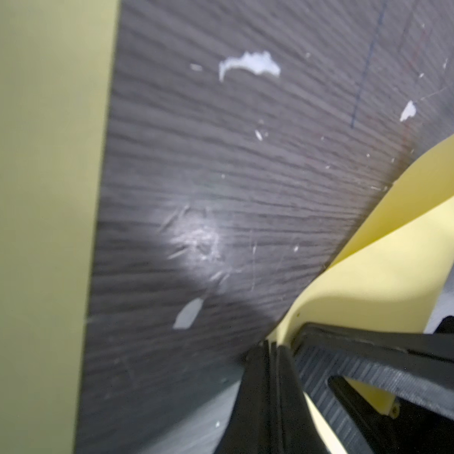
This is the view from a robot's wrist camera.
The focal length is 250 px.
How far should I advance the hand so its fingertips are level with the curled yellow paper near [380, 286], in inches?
0.7 inches
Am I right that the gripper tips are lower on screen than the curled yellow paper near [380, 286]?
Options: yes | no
yes
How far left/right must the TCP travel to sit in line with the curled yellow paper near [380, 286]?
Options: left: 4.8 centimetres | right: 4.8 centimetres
right: 4.8 centimetres
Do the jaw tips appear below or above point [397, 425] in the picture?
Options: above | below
above
